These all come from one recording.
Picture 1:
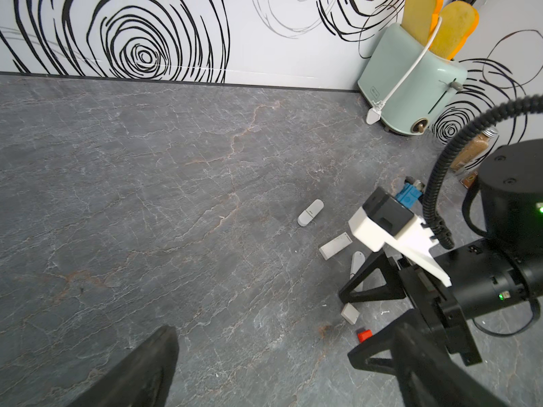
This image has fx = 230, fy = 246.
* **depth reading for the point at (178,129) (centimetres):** 36.0
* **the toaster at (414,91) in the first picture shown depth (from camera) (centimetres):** 49.3
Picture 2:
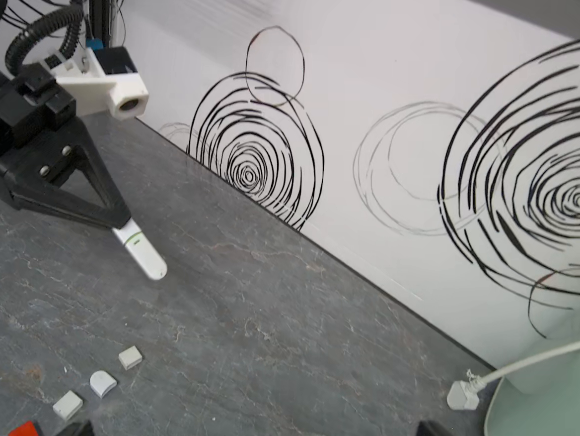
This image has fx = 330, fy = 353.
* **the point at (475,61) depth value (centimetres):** 48.1
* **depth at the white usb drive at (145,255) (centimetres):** 25.8
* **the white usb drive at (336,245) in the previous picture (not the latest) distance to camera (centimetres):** 32.4
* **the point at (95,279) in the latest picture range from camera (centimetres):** 37.8
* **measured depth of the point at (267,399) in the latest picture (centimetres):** 34.8
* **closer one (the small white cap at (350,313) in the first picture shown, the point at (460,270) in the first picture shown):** point at (460,270) in the first picture shown
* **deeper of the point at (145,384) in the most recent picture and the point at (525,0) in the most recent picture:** point at (525,0) in the most recent picture
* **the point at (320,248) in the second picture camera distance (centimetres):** 65.6
